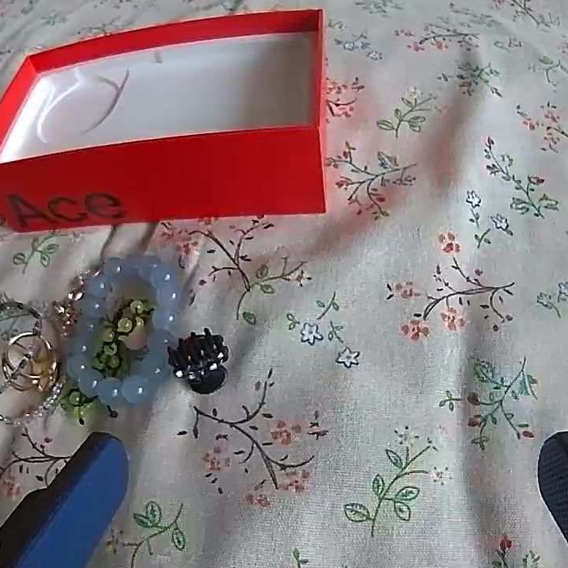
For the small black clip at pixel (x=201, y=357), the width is 2.3 centimetres.
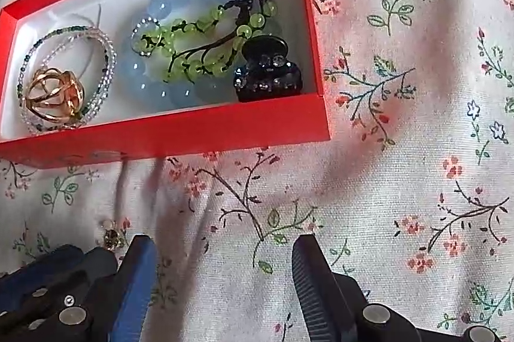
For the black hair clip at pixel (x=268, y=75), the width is 2.1 centimetres.
